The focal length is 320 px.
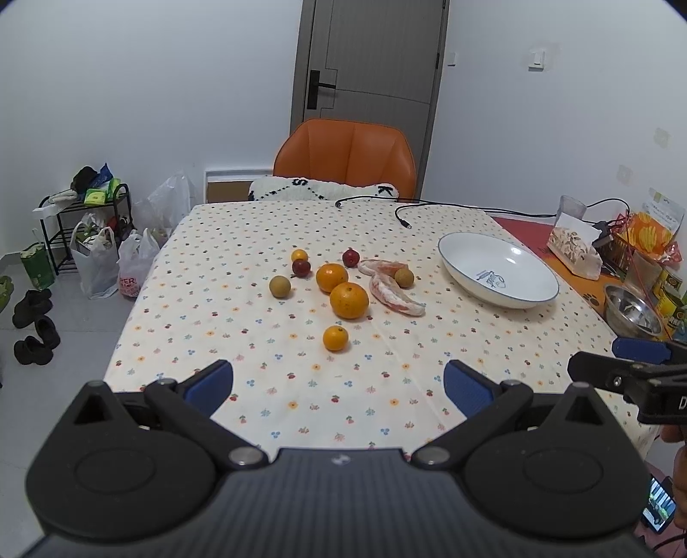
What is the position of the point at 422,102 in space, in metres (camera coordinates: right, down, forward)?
(0.511, -1.155, 1.718)

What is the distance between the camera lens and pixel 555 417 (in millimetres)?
65

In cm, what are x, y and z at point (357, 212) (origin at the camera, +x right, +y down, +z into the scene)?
(3.6, -15.6, 66.0)

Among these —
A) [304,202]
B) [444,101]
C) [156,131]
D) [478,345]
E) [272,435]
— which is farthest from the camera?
[444,101]

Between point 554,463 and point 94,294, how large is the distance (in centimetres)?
197.8

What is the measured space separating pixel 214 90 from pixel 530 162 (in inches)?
64.67

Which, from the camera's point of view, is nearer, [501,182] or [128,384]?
[128,384]

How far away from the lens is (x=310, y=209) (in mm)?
653

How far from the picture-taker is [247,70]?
55.67 inches

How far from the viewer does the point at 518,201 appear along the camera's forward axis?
1205 mm

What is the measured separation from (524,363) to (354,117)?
1.765m

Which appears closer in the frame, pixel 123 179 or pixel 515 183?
pixel 515 183

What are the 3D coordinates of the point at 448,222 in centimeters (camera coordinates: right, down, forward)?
(24.1, -14.4, 67.5)

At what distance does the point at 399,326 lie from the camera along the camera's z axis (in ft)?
1.187

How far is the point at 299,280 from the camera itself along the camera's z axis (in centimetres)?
42.0

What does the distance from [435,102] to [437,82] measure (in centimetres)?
14.3

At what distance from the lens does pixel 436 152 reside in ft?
5.960

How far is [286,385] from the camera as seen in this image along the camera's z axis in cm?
27.5

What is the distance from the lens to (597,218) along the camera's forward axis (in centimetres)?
81.0

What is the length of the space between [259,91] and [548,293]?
1.735 m

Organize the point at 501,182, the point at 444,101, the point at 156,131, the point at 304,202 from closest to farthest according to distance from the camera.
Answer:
the point at 304,202
the point at 501,182
the point at 156,131
the point at 444,101

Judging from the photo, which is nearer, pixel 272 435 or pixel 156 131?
pixel 272 435

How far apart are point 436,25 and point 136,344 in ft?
7.196
